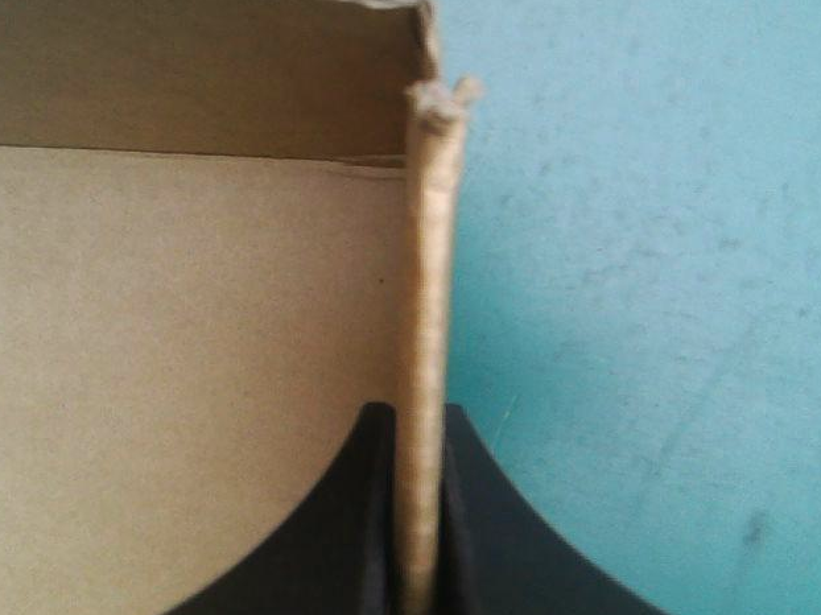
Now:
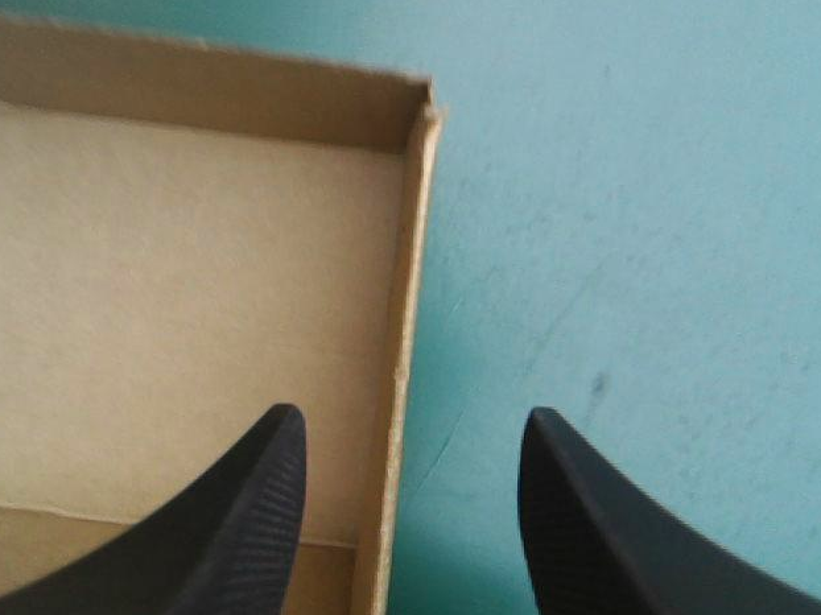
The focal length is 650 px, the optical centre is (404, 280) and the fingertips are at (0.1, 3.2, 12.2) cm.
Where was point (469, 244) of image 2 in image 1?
[521, 306]
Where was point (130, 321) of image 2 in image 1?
out of view
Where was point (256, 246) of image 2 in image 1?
[172, 335]
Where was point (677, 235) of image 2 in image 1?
out of view
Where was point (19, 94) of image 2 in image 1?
out of view
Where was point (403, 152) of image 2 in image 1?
[398, 163]
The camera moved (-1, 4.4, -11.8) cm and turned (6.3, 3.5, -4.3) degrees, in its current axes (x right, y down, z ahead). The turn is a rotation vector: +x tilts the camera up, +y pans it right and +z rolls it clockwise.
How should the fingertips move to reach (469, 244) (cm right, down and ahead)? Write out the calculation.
In image 1: (521, 306)
Lens distortion: small
With the camera's turn undone = (521, 306) rotated by (-6.3, -3.5, 4.3) degrees = (477, 385)
Disparity in y = 385 - 244 = 141 px
Pixels from centre = 385 - 280 = 105 px
Depth = (focal length × move down - pixels from centre × move ahead) / disparity = (650 × 4.4 - 105 × (-11.8)) / 141 = (2860 - (-1239)) / 141 = 4099 / 141 = 29.1 cm
Right of the camera = (x - centre x) × depth / focal length = (469 - 404) × 29.1 / 650 = 2.9 cm
Down from the camera = (y - centre y) × depth / focal length = (244 - 280) × 29.1 / 650 = -1.6 cm
Offset = (right, down, depth) - fingertips = (2.9, -1.6, 29.1) - (0.1, 3.2, 12.2) = (2.8, -4.8, 16.9) cm
Would closing now pinch that exact spot? no
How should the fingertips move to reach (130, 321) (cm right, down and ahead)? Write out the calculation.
In image 1: out of view, so can't triangulate
Estimated depth ≈ 28.4 cm
Right of the camera = (x - centre x) × depth / focal length = (130 - 404) × 28.4 / 650 = -12.0 cm
Down from the camera = (y - centre y) × depth / focal length = (321 - 280) × 28.4 / 650 = 1.8 cm
Offset = (right, down, depth) - fingertips = (-12.0, 1.8, 28.4) - (0.1, 3.2, 12.2) = (-12.1, -1.4, 16.2) cm
Would closing now pinch that exact spot? no
